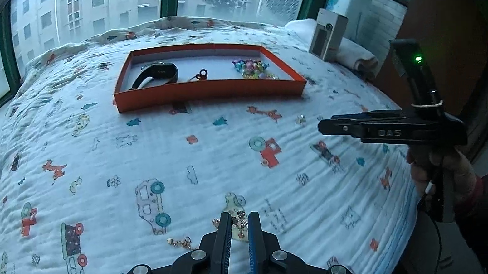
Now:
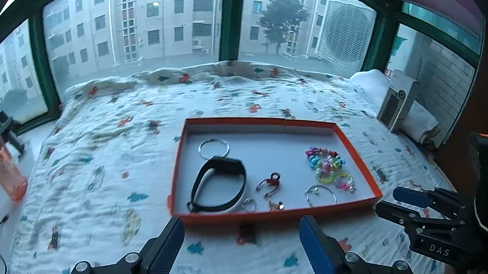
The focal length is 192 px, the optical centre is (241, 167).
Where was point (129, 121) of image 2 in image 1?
[83, 68]
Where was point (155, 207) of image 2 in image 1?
[102, 106]
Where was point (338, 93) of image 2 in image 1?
[270, 35]
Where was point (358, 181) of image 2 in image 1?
[282, 76]
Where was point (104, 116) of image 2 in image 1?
[62, 71]
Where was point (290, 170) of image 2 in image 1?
[218, 73]
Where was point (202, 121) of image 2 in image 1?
[143, 52]
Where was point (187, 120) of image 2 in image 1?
[131, 52]
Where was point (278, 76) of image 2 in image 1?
[213, 26]
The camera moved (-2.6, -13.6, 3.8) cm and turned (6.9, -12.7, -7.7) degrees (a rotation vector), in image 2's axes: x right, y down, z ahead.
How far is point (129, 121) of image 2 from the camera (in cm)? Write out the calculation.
Same point in image 1: (83, 68)
Lens distortion: too large to triangulate
Estimated depth ≈ 34.8 cm
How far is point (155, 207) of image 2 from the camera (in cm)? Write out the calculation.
Same point in image 1: (102, 106)
Lens distortion: too large to triangulate
Estimated depth ≈ 23.2 cm
